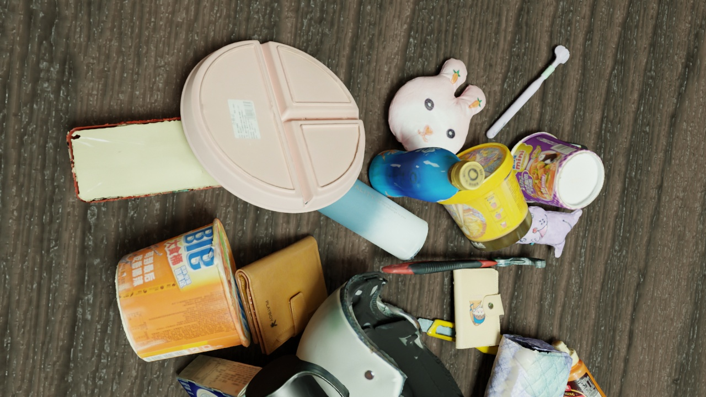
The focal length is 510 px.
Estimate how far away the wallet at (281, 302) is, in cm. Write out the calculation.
Opposite edges: (246, 315), (324, 278)
True span parallel to the image plane ≈ 10.7 cm
Span in the image = √((324 - 246)² + (315 - 278)²) = 86 px
Distance = focal length · true span / span in the image = 510 · 10.7 / 86 = 63.5 cm
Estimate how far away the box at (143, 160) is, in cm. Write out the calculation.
Opposite edges: (76, 196), (215, 180)
True span parallel to the image plane ≈ 15.9 cm
Span in the image = √((215 - 76)² + (196 - 180)²) = 140 px
Distance = focal length · true span / span in the image = 510 · 15.9 / 140 = 57.9 cm
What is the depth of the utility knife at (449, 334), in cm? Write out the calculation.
Opposite edges: (419, 322), (497, 347)
True span parallel to the image plane ≈ 12.3 cm
Span in the image = √((497 - 419)² + (347 - 322)²) = 82 px
Distance = focal length · true span / span in the image = 510 · 12.3 / 82 = 76.5 cm
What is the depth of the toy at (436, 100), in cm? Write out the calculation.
Opposite edges: (389, 105), (485, 105)
True span parallel to the image plane ≈ 13.4 cm
Span in the image = 485 - 389 = 96 px
Distance = focal length · true span / span in the image = 510 · 13.4 / 96 = 71.2 cm
